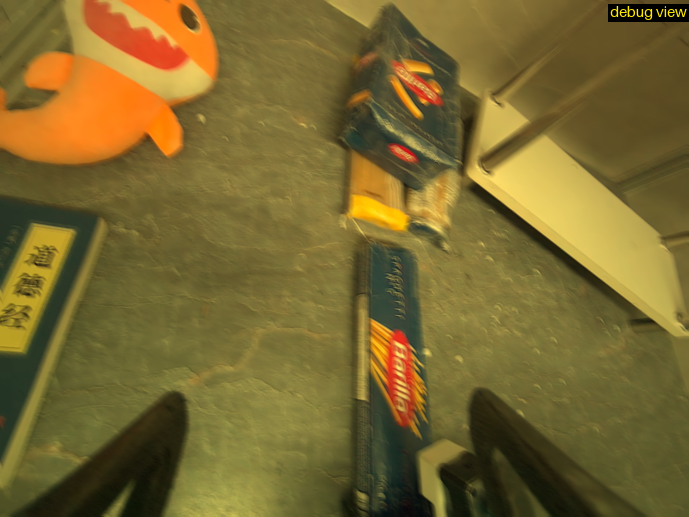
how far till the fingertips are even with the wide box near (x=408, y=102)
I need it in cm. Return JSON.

{"result_cm": 33.3}

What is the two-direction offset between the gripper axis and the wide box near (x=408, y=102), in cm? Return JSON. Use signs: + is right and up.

{"right_cm": 10.3, "up_cm": 7.4}

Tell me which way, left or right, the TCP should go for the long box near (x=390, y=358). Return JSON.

{"result": "right"}

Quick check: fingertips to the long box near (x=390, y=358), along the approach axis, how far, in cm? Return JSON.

{"result_cm": 15.3}

